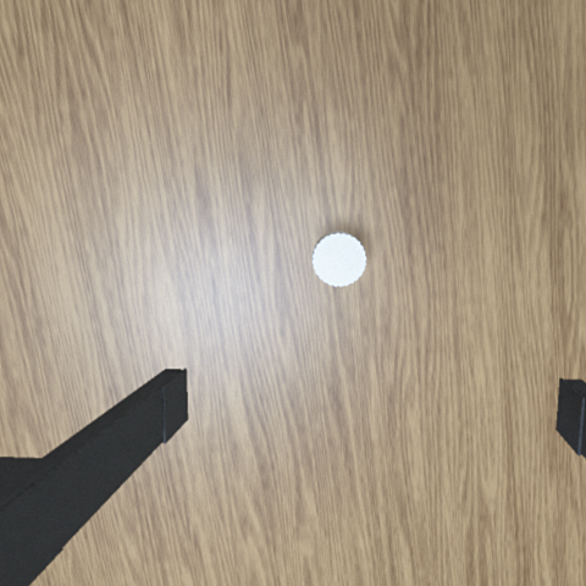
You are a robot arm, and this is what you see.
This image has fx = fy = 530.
How far above or below the gripper's pointing line is the cap in the wrist camera image in centimeters? Digits only. Count up as positive.
=> 2.5
How far does the TCP still need to travel forward to reach the level of the cap in centimeters? Digits only.
=> 19.4
Please report the left/right offset of the cap from the gripper. Report lengths in centimeters. Digits only. Count right as positive.
=> -2.2
Which way to the point at (432, 40) from the tool tip, left or right?
=> right
sideways move needed to align with the point at (162, 194) in centimeters? Digits only. Positive means right.
=> -13.7
What distance along the pointing axis separates the jaws from the point at (432, 40) in centimeters? Digits only.
=> 21.9
